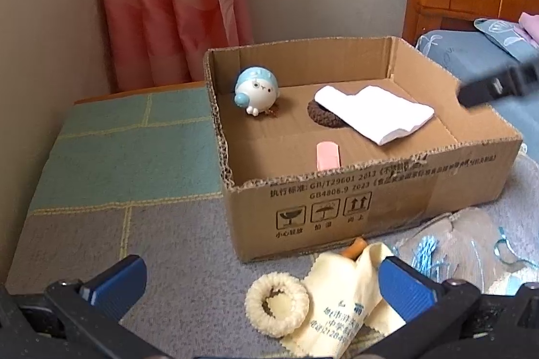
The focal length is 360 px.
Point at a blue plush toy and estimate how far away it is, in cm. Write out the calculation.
Position in the image: (256, 90)
Endpoints: (248, 114), (264, 67)
Size in pixels = sqrt((264 - 248)^2 + (114 - 67)^2) = 50 px
Real size: about 5.4 cm
Depth = focal length * real size / size in pixels = 360 * 5.4 / 50 = 38.9 cm
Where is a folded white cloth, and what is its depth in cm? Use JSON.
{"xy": [379, 115], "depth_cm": 34.9}
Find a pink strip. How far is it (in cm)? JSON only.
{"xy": [328, 156], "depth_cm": 32.5}
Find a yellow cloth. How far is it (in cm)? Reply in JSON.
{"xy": [345, 299], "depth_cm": 20.5}
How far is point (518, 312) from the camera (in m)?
0.07
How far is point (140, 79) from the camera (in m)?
0.75
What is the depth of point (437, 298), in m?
0.09
